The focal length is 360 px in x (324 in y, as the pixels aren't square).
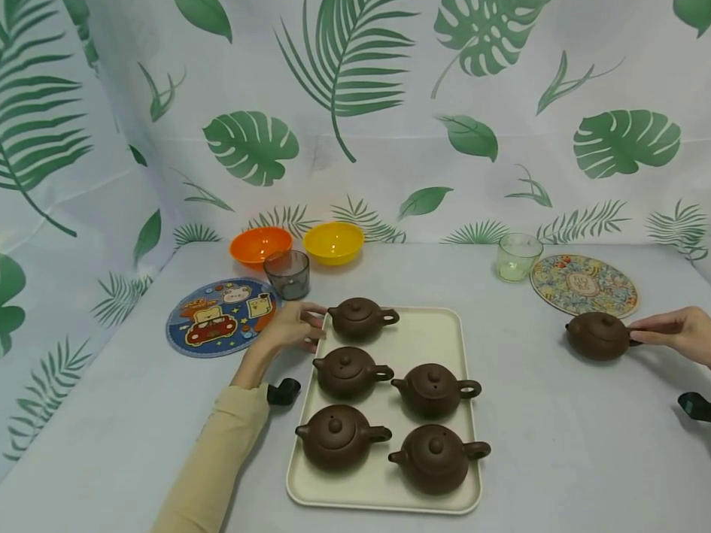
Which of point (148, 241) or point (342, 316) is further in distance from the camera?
point (148, 241)

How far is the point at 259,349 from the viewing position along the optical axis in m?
0.457

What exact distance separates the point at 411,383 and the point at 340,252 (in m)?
0.337

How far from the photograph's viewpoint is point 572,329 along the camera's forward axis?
48.8 centimetres

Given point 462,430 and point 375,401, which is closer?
point 462,430

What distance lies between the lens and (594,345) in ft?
1.578

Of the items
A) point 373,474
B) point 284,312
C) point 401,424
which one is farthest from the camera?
point 284,312

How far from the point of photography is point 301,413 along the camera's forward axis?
0.472 m

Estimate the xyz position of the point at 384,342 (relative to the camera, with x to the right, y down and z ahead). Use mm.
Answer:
(44, 129, 554)

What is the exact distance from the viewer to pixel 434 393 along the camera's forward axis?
42.3 cm

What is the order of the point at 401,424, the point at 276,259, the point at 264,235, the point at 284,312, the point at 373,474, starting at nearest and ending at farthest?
the point at 373,474, the point at 401,424, the point at 284,312, the point at 276,259, the point at 264,235

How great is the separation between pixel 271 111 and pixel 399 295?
38.1 centimetres

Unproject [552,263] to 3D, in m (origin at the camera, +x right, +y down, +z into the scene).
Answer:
(0.372, -0.007, 0.658)

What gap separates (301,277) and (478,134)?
1.219 ft

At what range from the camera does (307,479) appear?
0.414 meters

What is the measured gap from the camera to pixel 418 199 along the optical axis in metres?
0.650

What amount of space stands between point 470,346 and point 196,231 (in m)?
0.592

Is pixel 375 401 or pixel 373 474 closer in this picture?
pixel 373 474

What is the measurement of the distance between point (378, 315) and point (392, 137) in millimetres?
303

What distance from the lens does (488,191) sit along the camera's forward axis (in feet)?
2.029

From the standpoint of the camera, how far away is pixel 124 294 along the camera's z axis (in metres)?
0.626

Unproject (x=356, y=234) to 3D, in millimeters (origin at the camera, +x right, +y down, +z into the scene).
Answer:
(2, -67, 689)

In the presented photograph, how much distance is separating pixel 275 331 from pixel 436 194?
1.235ft
